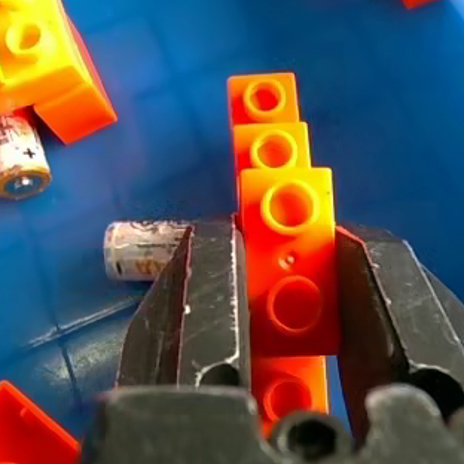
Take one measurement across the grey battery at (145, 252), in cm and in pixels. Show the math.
Physical span ≈ 1.3 cm
Endpoints: (145, 222), (145, 281)
Span in pixels = 281 - 222 = 59 px
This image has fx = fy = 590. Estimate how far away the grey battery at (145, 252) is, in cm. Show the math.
Depth = focal length · physical span / span in pixels = 590 · 1.3 / 59 = 13.0 cm
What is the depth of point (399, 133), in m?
0.141
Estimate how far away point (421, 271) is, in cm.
8.6
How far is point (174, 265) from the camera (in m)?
0.087
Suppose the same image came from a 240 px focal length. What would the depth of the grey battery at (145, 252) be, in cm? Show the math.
Depth = focal length · physical span / span in pixels = 240 · 1.3 / 59 = 5.3 cm
